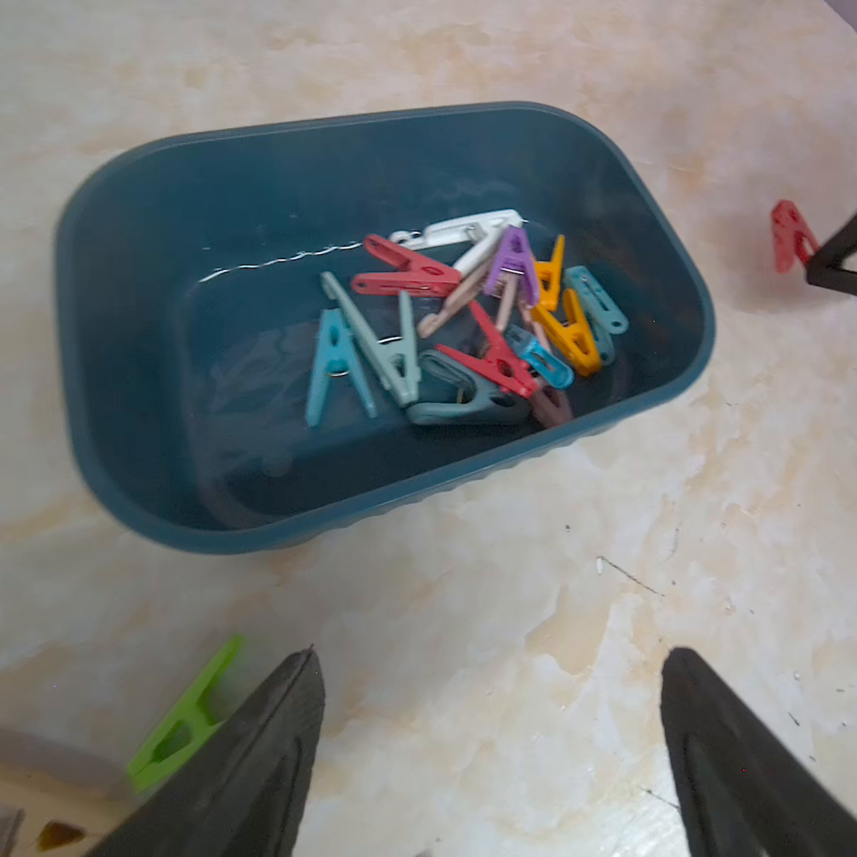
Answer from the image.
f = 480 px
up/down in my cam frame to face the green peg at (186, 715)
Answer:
Down
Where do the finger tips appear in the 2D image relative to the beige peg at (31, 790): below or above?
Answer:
Above
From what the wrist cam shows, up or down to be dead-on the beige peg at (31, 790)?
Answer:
Down
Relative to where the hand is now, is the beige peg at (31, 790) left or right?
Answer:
Left
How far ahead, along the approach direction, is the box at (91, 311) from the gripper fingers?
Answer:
105 mm
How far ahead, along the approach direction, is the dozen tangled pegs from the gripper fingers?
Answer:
161 mm
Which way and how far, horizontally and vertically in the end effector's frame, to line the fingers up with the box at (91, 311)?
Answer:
Left: 138 mm and up: 42 mm
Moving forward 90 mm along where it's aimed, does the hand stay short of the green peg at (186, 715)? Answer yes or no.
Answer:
No
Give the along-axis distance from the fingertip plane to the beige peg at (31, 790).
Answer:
21 mm
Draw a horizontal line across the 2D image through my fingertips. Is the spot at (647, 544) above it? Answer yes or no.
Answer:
Yes
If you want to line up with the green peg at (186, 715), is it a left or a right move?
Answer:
Left
